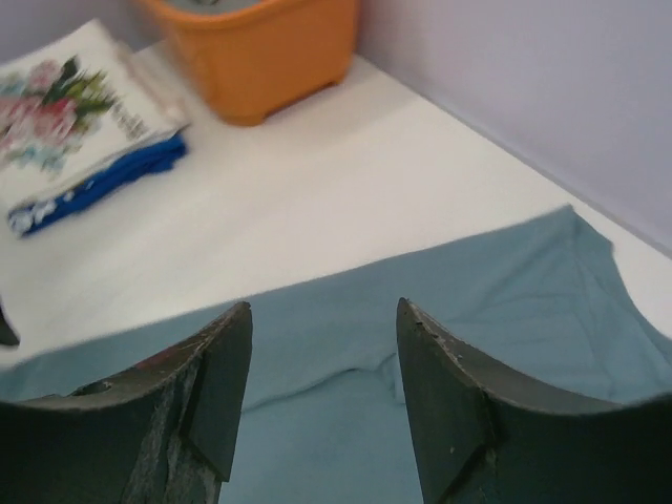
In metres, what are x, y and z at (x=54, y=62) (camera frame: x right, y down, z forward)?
(-0.406, -0.278, 0.586)

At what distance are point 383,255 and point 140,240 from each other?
29.2 centimetres

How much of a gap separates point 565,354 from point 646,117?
255mm

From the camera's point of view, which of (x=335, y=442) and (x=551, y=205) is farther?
(x=551, y=205)

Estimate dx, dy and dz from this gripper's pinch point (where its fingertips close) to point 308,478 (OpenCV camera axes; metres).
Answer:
(-0.021, 0.175, 0.208)

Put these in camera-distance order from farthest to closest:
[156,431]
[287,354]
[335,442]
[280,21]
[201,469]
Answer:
[280,21], [287,354], [335,442], [201,469], [156,431]

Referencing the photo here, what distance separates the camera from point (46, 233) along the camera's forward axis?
0.503 meters

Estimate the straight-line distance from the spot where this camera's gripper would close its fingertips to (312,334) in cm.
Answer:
28.4

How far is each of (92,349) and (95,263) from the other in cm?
10.8

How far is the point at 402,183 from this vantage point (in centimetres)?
52.9

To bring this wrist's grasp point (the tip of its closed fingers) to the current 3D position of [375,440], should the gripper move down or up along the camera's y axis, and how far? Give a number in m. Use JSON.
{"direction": "down", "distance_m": 0.148}

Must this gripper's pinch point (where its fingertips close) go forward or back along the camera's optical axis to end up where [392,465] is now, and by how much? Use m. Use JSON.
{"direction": "forward", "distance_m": 0.211}

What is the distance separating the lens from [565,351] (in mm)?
406

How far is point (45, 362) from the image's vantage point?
0.417 metres

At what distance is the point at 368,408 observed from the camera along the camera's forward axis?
1.266ft

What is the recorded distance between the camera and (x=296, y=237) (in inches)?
19.24

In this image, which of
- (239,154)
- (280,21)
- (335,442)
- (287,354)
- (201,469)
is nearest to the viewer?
(201,469)

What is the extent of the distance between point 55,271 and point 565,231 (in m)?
0.599

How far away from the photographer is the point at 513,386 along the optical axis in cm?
7.6

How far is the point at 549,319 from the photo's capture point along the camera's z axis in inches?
16.72

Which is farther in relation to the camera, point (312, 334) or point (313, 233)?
point (313, 233)

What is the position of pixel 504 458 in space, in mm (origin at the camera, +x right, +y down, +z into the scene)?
(25, 30, 60)

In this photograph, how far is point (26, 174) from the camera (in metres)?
0.509

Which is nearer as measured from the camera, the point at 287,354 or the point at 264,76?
the point at 287,354

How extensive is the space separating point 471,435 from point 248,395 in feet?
1.165

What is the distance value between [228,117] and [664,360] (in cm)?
57.9

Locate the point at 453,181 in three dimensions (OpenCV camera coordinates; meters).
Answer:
(0.151, -0.096, 0.529)
